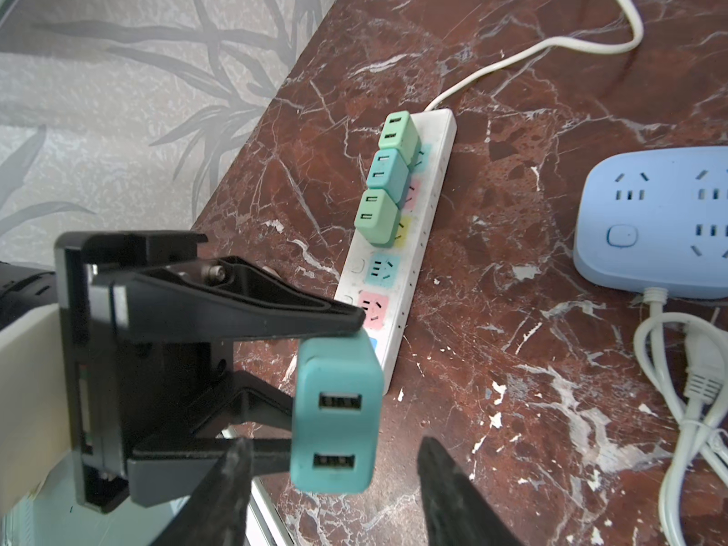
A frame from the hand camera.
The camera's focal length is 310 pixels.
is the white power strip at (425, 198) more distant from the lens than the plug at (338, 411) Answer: yes
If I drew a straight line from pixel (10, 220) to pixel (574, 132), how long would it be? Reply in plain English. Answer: About 81.3 cm, straight-line.
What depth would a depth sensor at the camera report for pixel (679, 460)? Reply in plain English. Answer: Depth: 21.1 cm.
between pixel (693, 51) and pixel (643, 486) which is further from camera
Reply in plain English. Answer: The farther one is pixel (693, 51).
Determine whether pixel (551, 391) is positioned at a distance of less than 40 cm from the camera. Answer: yes
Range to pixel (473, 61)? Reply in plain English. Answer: I'd say 40.3 cm.
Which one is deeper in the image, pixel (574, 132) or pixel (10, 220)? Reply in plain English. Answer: It would be pixel (10, 220).
